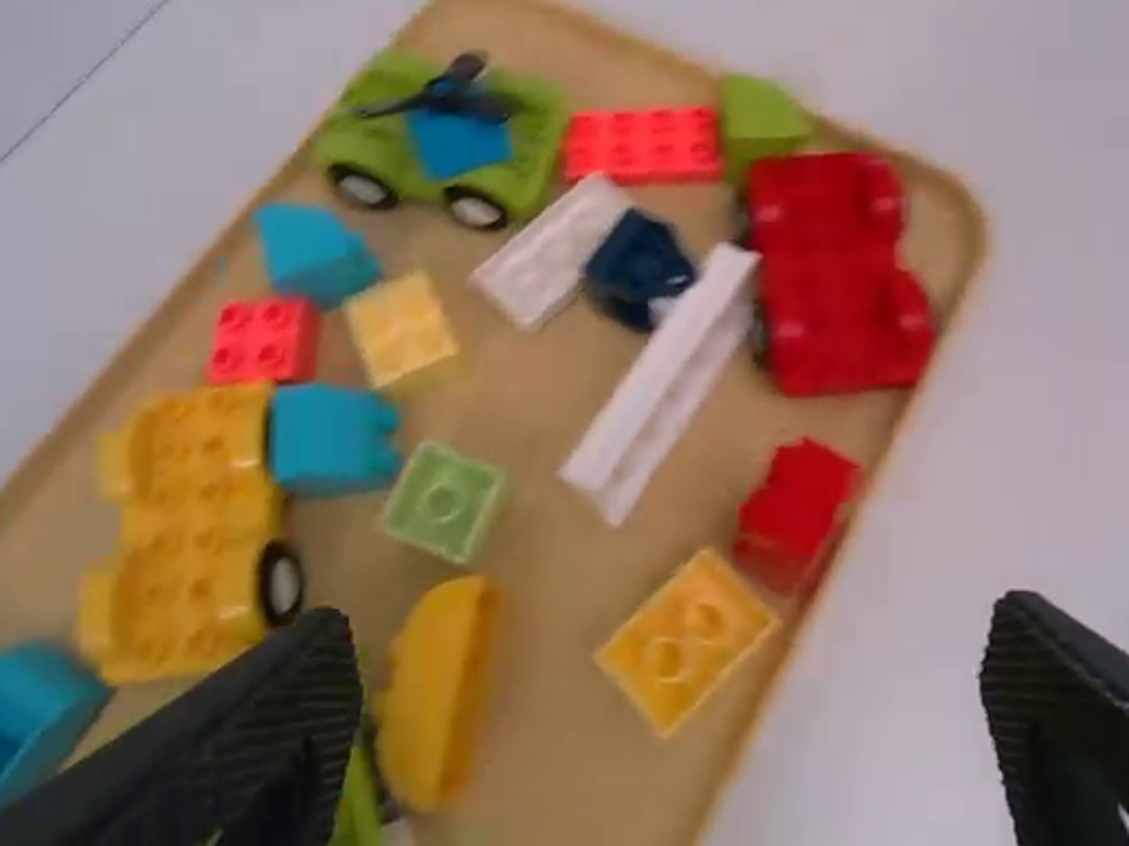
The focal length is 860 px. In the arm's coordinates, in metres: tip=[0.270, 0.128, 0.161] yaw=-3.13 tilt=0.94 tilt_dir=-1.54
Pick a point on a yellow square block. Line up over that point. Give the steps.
Yellow square block: at (690, 640)
Spot straight below the gripper: (695, 738)
Gap right in the image ≈ -0.001 m
Gap up in the image ≈ 0.026 m
Image right, in the arm's axes = (cos(yaw), sin(yaw)) = (cos(-3.13), sin(-3.13)) = (-1.000, -0.012)
Image up, in the arm's axes = (-sin(yaw), cos(yaw)) = (0.012, -1.000)
Move = gap right · image right + gap up · image up = -0.001 · (-1.000, -0.012) + 0.026 · (0.012, -1.000) = (0.001, -0.026) m
Target = tip + move = (0.270, 0.128) + (0.001, -0.026) = (0.271, 0.102) m
Length of the move = √(0.001² + (-0.026)²) = 0.026 m
Lined up before moving (within 0.02 m)? 0.026 ≥ 0.02, so no
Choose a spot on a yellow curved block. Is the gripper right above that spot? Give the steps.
Yellow curved block: at (440, 686)
Spot straight below the gripper: (695, 738)
Gap right in the image ≈ -0.075 m
Gap up in the image ≈ 0.013 m
Image right, in the arm's axes = (cos(yaw), sin(yaw)) = (cos(-3.13), sin(-3.13)) = (-1.000, -0.012)
Image up, in the arm's axes = (-sin(yaw), cos(yaw)) = (0.012, -1.000)
Move = gap right · image right + gap up · image up = -0.075 · (-1.000, -0.012) + 0.013 · (0.012, -1.000) = (0.075, -0.012) m
Target = tip + move = (0.270, 0.128) + (0.075, -0.012) = (0.345, 0.116) m
Length of the move = √(0.075² + (-0.012)²) = 0.076 m
Lined up (within 0.02 m)? 0.076 ≥ 0.02, so no
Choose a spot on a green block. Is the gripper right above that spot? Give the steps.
Green block: at (446, 504)
Spot straight below the gripper: (695, 738)
Gap right in the image ≈ -0.081 m
Gap up in the image ≈ 0.071 m
Image right, in the arm's axes = (cos(yaw), sin(yaw)) = (cos(-3.13), sin(-3.13)) = (-1.000, -0.012)
Image up, in the arm's axes = (-sin(yaw), cos(yaw)) = (0.012, -1.000)
Move = gap right · image right + gap up · image up = -0.081 · (-1.000, -0.012) + 0.071 · (0.012, -1.000) = (0.082, -0.070) m
Target = tip + move = (0.270, 0.128) + (0.082, -0.070) = (0.352, 0.058) m
Length of the move = √(0.082² + (-0.070)²) = 0.108 m
Lined up (within 0.02 m)? 0.108 ≥ 0.02, so no
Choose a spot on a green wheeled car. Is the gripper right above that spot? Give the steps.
Green wheeled car: at (523, 179)
Spot straight below the gripper: (695, 738)
Gap right in the image ≈ -0.063 m
Gap up in the image ≈ 0.198 m
Image right, in the arm's axes = (cos(yaw), sin(yaw)) = (cos(-3.13), sin(-3.13)) = (-1.000, -0.012)
Image up, in the arm's axes = (-sin(yaw), cos(yaw)) = (0.012, -1.000)
Move = gap right · image right + gap up · image up = -0.063 · (-1.000, -0.012) + 0.198 · (0.012, -1.000) = (0.065, -0.197) m
Target = tip + move = (0.270, 0.128) + (0.065, -0.197) = (0.335, -0.069) m
Length of the move = √(0.065² + (-0.197)²) = 0.207 m
Lined up (within 0.02 m)? 0.207 ≥ 0.02, so no
